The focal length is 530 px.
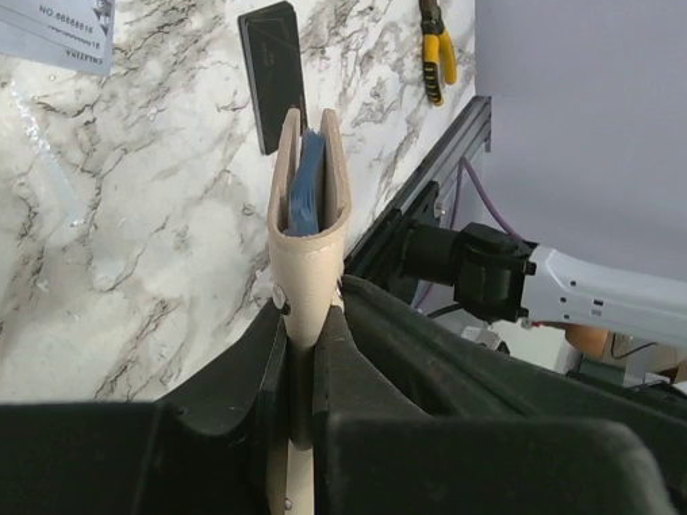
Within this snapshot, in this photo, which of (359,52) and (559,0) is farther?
(559,0)

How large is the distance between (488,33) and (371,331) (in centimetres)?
65.1

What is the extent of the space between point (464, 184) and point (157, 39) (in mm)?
576

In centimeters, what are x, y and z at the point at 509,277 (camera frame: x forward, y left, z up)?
(52.0, -16.1, -2.0)

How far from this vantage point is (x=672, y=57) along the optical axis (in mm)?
629

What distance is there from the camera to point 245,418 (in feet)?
0.22

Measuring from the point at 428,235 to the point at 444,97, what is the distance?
6.95 inches

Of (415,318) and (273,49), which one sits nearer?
(415,318)

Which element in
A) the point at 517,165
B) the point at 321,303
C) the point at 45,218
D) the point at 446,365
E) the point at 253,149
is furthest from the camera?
the point at 517,165

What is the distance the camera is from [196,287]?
0.33 meters

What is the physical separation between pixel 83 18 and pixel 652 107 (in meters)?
0.68

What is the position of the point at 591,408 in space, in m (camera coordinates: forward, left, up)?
(0.174, -0.080, -0.049)

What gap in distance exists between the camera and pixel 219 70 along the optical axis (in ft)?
1.01

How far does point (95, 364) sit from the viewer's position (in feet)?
0.90

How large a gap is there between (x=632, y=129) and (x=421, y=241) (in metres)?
0.35

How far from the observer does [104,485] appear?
3.0 centimetres

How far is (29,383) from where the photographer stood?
0.796 ft

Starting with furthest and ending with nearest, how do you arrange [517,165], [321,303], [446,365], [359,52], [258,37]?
1. [517,165]
2. [359,52]
3. [258,37]
4. [446,365]
5. [321,303]

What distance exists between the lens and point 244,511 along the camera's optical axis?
0.06 meters

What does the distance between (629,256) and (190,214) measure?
72.3 centimetres

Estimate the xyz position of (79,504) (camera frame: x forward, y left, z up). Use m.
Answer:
(0.030, 0.015, -0.014)

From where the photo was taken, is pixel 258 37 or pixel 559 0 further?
pixel 559 0

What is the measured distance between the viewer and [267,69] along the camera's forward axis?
1.117 feet
